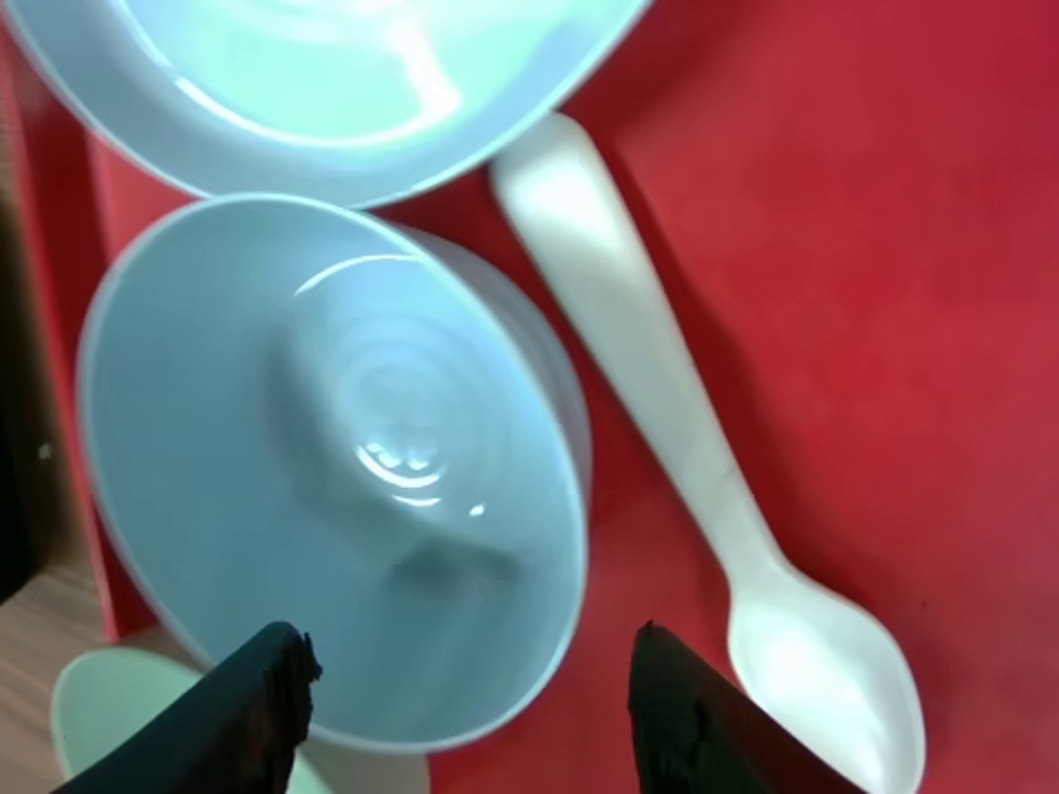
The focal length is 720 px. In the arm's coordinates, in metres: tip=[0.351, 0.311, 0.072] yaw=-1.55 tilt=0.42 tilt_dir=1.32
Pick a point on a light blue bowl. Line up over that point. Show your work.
Light blue bowl: pixel (329, 451)
Where the gripper would land: (604, 449)
Gap right in the picture ≈ -0.075 m
Gap up in the picture ≈ -0.012 m
Picture right, in the arm's axes = (cos(yaw), sin(yaw)) = (cos(-1.55), sin(-1.55)) = (0.021, -1.000)
Picture up, in the arm's axes = (-sin(yaw), cos(yaw)) = (1.000, 0.021)
Move = gap right × picture right + gap up × picture up = -0.075 × (0.021, -1.000) + (-0.012) × (1.000, 0.021) = (-0.014, 0.075) m
Target = tip + move = (0.351, 0.311) + (-0.014, 0.075) = (0.337, 0.386) m
Distance to move = √((-0.014)² + 0.075²) = 0.076 m
Lined up before the move (within 0.02 m)? 0.076 ≥ 0.02, so no
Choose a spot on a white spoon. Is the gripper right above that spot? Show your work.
White spoon: pixel (693, 473)
Where the gripper would land: (604, 449)
Gap right in the picture ≈ 0.020 m
Gap up in the picture ≈ 0.003 m
Picture right, in the arm's axes = (cos(yaw), sin(yaw)) = (cos(-1.55), sin(-1.55)) = (0.021, -1.000)
Picture up, in the arm's axes = (-sin(yaw), cos(yaw)) = (1.000, 0.021)
Move = gap right × picture right + gap up × picture up = 0.020 × (0.021, -1.000) + 0.003 × (1.000, 0.021) = (0.003, -0.020) m
Target = tip + move = (0.351, 0.311) + (0.003, -0.020) = (0.354, 0.291) m
Distance to move = √(0.003² + (-0.020)²) = 0.02022 m
Lined up (within 0.02 m)? 0.02022 ≥ 0.02, so no
